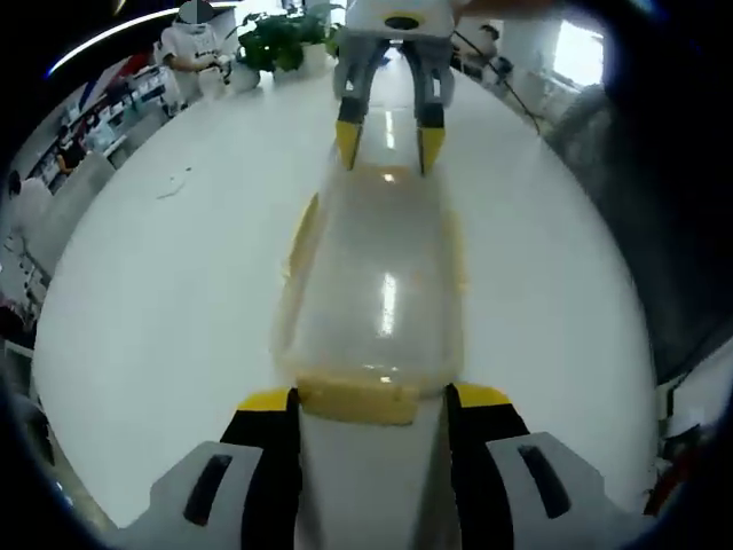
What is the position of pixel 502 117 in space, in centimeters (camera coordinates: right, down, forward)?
(25.1, -30.8, 35.1)

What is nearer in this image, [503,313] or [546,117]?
[503,313]

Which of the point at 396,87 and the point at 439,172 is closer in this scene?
the point at 439,172

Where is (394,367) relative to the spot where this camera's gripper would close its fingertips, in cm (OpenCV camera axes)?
(1.4, 0.2, 0.7)

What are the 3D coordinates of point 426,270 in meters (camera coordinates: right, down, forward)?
(0.037, -0.003, 0.166)

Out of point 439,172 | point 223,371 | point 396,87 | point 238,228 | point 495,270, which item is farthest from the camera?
point 396,87

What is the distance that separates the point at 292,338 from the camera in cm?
14.1

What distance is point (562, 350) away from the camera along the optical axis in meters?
0.130

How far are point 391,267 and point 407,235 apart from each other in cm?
3.2

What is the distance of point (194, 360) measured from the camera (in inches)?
5.13

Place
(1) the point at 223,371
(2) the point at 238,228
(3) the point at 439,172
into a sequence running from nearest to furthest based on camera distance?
(1) the point at 223,371 → (2) the point at 238,228 → (3) the point at 439,172

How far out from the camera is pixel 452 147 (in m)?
0.263

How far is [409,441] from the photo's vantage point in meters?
0.109

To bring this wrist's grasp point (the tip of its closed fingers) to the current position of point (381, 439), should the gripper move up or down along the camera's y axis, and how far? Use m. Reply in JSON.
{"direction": "down", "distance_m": 0.039}

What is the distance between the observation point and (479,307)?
0.151m

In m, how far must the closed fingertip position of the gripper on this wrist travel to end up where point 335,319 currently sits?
0.040

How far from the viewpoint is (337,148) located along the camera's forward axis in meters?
0.258

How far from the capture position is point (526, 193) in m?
0.219

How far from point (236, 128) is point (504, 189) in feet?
1.477

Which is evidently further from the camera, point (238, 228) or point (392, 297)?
point (238, 228)

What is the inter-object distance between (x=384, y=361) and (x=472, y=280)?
8.4 cm

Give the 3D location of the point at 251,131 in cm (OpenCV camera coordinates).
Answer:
(-20.6, -24.2, 31.8)

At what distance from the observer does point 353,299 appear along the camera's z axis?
0.510 feet

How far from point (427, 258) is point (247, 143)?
31.6 centimetres

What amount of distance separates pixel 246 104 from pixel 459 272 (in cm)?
63.1

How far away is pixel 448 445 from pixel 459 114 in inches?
17.86

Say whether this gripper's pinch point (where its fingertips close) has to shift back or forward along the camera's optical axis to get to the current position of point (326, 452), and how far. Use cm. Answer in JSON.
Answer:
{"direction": "back", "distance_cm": 1.8}
